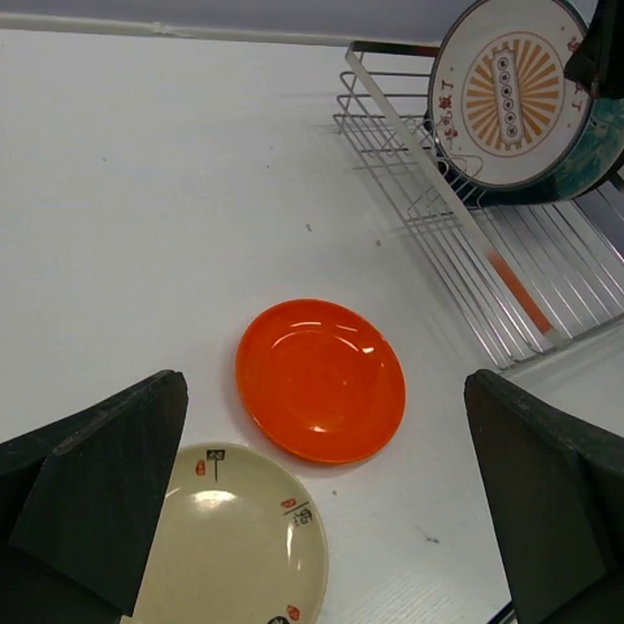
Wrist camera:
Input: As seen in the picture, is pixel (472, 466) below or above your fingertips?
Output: below
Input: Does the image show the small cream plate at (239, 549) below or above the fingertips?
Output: below
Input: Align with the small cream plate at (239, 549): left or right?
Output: left
